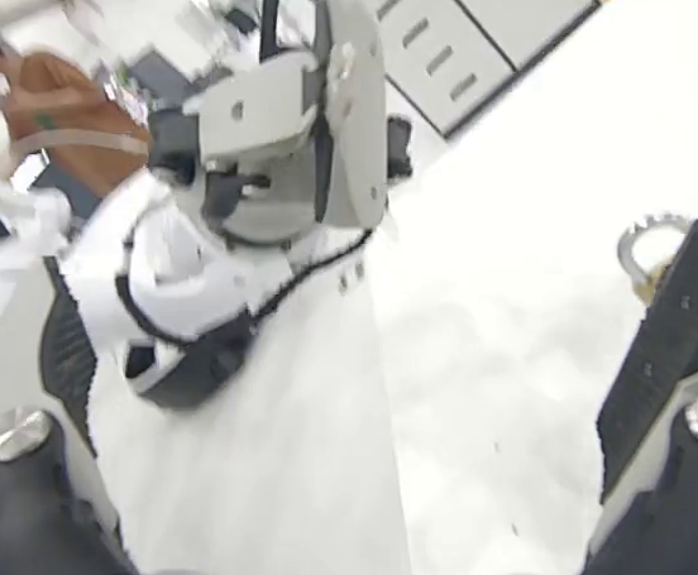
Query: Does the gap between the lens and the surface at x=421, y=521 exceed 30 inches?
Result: no
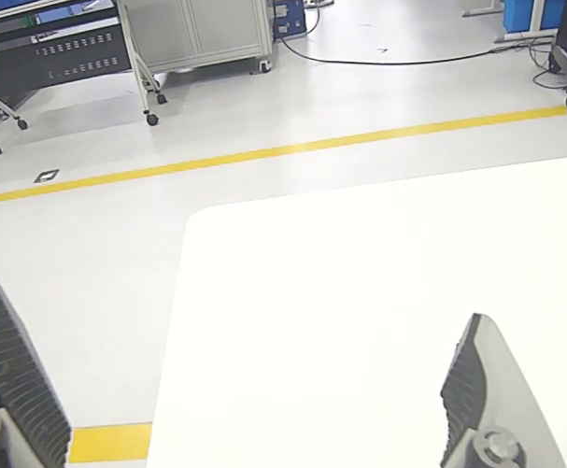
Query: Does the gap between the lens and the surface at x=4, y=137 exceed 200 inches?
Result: no
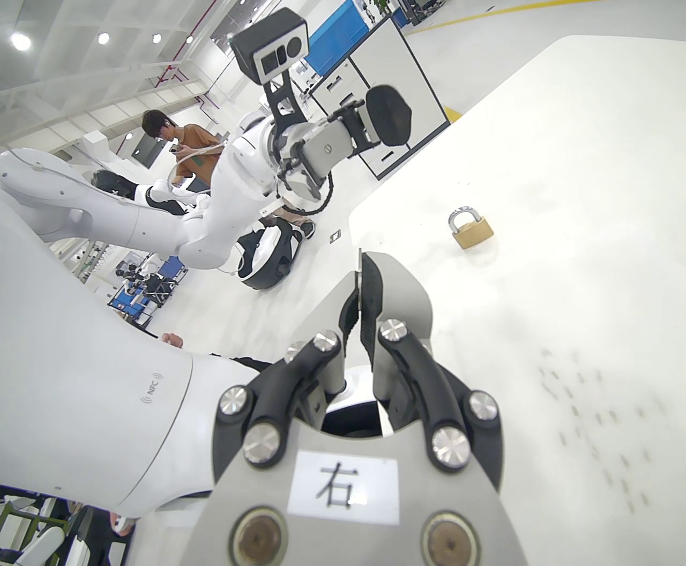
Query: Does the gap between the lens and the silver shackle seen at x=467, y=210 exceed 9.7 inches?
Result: yes
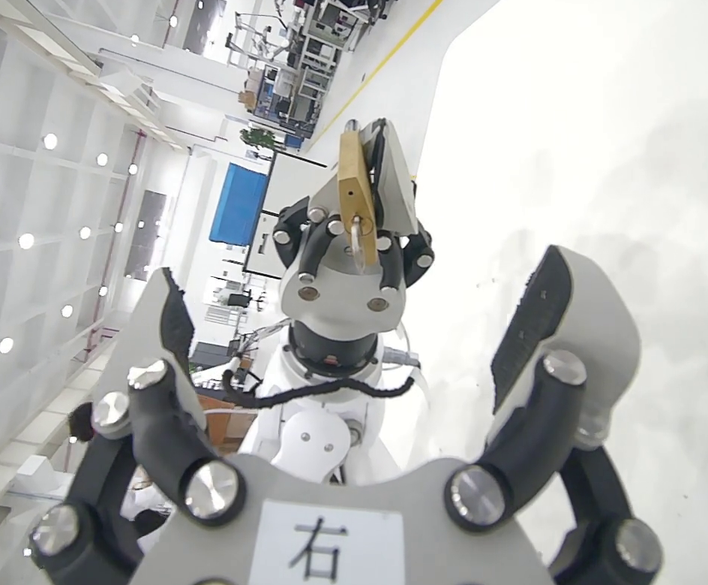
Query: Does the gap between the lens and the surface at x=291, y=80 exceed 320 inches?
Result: no
